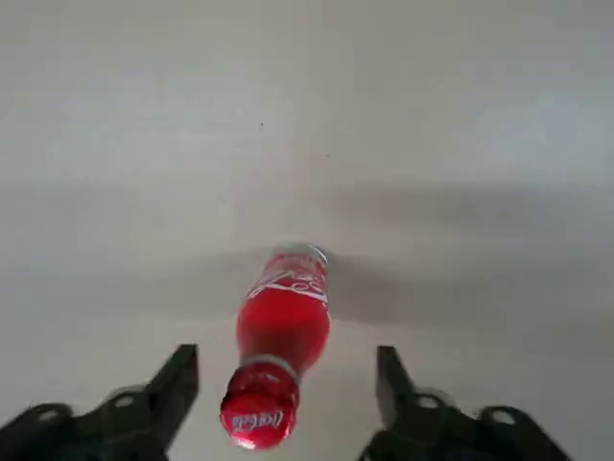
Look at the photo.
The end effector points straight at the red bottle after shifting 0.004 metres left and 0.006 metres up.
The remaining forward travel before the fingers are even with the red bottle is 0.025 metres.
